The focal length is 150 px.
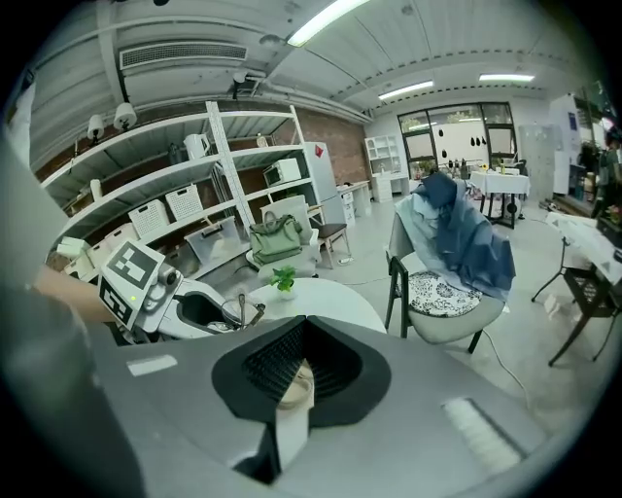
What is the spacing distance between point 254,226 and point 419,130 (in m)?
4.978

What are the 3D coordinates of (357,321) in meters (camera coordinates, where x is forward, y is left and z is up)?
(0.285, -0.103, -0.163)

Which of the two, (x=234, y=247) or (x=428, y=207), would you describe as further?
(x=234, y=247)

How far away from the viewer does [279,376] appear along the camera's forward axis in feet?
0.229

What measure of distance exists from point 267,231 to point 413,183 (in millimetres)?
4248

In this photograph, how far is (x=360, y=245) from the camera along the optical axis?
190.3 centimetres

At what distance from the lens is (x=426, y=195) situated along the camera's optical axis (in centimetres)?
55.1

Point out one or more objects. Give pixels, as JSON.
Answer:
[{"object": "glasses", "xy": [235, 309]}]

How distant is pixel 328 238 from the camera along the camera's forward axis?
152.6cm

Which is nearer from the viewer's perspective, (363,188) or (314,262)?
(314,262)

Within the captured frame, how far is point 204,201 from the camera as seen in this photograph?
4.863 feet

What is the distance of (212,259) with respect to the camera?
1.106 m

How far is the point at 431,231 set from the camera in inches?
21.80

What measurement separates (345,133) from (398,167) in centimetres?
177.1

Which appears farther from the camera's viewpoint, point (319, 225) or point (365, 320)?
point (319, 225)

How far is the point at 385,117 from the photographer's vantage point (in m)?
3.194

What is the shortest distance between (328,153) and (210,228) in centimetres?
284.5

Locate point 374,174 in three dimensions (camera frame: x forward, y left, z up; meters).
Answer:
(3.626, -1.802, 1.930)
